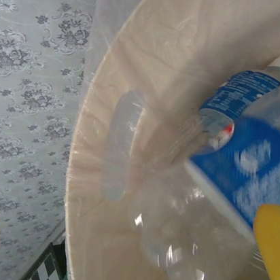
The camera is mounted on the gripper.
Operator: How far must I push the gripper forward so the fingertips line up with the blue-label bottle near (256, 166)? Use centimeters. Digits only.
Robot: 4.9
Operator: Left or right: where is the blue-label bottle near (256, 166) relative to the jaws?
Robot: right
